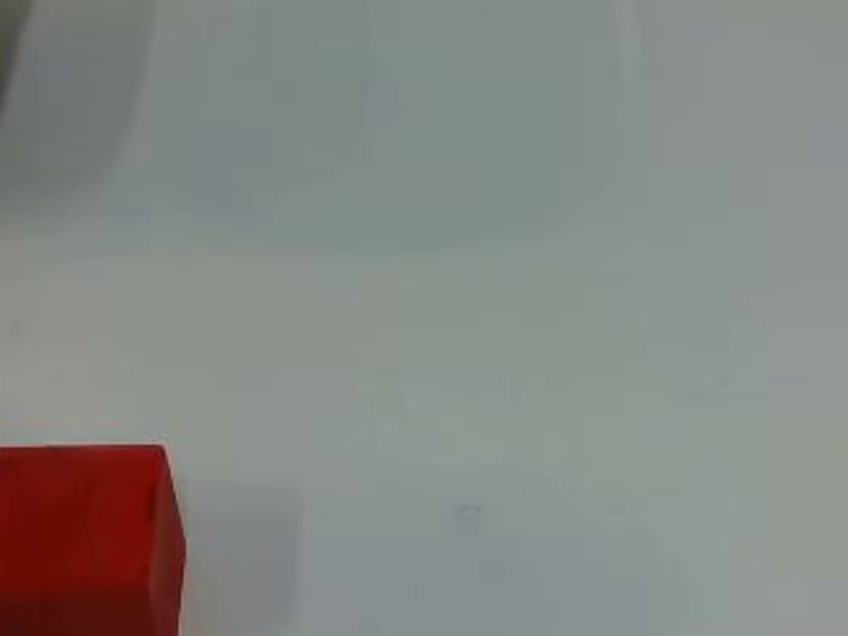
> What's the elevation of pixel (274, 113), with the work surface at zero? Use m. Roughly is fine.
0.00
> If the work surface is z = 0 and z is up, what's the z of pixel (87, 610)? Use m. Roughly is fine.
0.04
